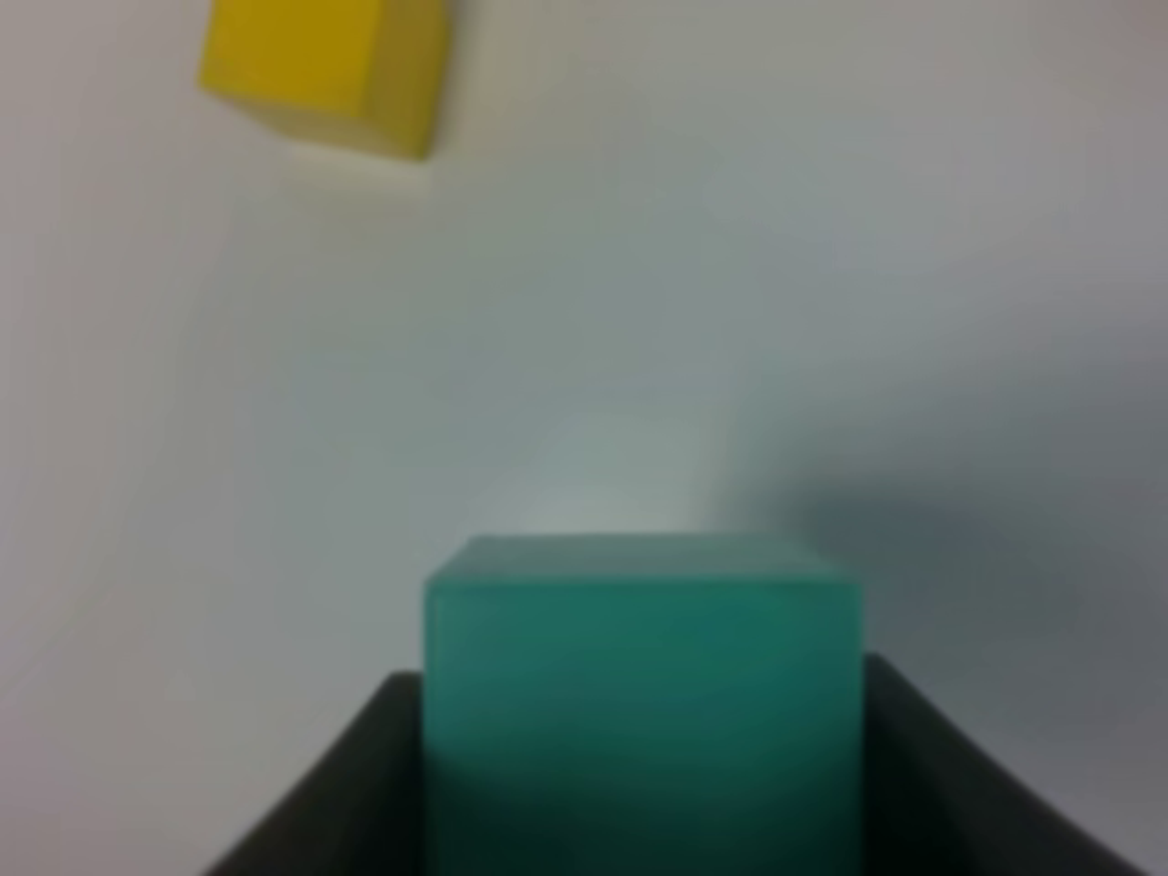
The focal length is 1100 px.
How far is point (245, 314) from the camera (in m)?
0.288
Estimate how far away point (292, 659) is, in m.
0.274
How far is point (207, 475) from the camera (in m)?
0.285
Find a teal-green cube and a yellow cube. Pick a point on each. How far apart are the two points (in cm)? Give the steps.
Teal-green cube: pixel (643, 710), depth ≈ 11.9 cm
Yellow cube: pixel (334, 72), depth ≈ 24.3 cm
Offset across the image ≈ 12.6 cm
Depth offset = 24.3 - 11.9 = 12.4 cm
Distance = sqrt(offset across the image^2 + depth offset^2) = sqrt(12.6^2 + 12.4^2) = 17.7 cm
